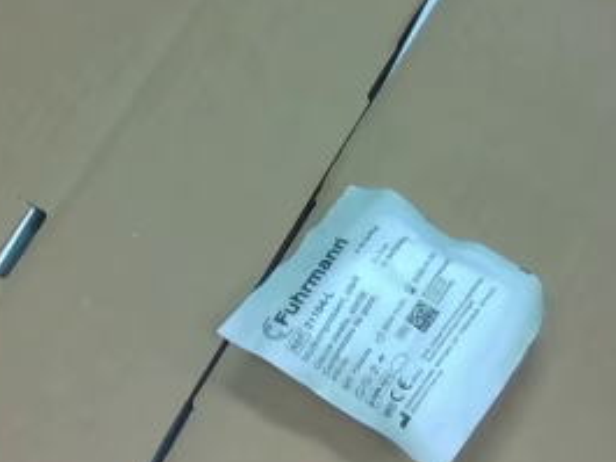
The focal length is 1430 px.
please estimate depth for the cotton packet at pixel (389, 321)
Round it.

45 cm

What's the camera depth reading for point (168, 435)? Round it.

47 cm

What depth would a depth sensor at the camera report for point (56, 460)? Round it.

47 cm

